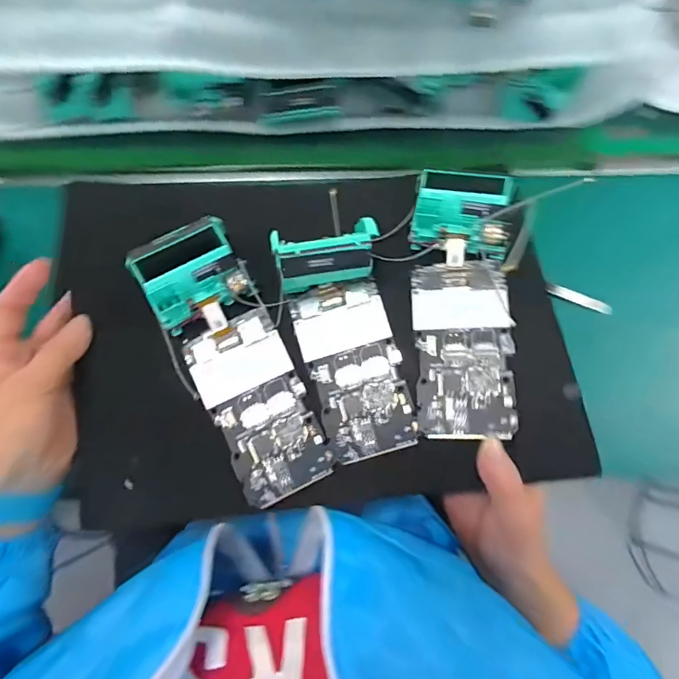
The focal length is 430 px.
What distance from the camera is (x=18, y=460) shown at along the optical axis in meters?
0.260

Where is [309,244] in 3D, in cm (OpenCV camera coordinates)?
(-2.0, -6.1, 27.6)

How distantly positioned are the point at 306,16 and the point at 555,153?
0.914 ft

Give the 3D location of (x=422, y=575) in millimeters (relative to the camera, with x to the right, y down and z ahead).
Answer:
(49, 140, 255)

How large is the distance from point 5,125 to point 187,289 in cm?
28.9

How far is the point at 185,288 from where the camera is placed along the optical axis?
286 mm

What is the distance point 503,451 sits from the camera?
0.264m

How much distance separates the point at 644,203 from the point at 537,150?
84.3cm

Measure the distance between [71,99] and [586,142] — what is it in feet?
1.602

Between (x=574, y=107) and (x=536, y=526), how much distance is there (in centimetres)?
38.6

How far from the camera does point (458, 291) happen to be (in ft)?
1.049

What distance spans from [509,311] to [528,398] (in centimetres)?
6.3

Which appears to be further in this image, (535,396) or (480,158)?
(480,158)

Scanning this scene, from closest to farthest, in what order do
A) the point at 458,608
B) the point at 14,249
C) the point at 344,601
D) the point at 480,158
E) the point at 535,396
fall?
the point at 344,601 < the point at 458,608 < the point at 535,396 < the point at 14,249 < the point at 480,158

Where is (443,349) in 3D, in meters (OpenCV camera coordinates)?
(0.074, 0.007, 0.306)

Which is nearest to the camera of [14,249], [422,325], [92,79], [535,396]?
[535,396]

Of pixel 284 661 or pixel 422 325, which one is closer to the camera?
pixel 284 661

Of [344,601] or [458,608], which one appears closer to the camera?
[344,601]

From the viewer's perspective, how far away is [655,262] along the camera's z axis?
1.103m

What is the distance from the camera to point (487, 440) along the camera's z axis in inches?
10.24

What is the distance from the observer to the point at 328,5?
383 millimetres

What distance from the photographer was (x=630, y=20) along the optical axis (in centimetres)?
36.7

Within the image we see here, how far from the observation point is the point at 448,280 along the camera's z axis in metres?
0.322
